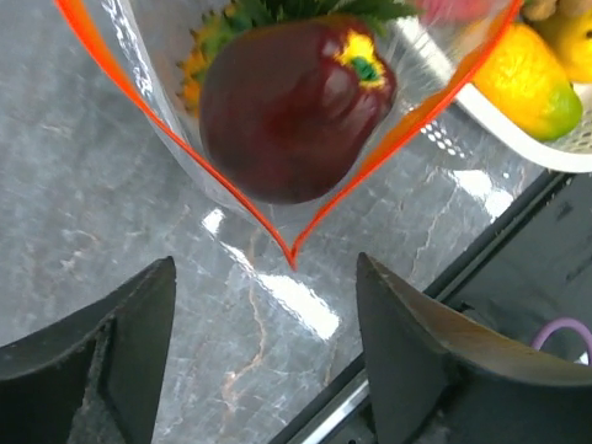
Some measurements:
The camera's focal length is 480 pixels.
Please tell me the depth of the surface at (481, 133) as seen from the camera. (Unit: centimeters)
39.7 centimeters.
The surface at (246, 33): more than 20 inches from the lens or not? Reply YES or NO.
NO.
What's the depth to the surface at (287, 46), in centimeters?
18.0 centimeters.
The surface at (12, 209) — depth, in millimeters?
380 millimeters.
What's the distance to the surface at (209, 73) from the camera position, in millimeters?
202 millimeters.
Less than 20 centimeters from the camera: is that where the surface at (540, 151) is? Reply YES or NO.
NO.
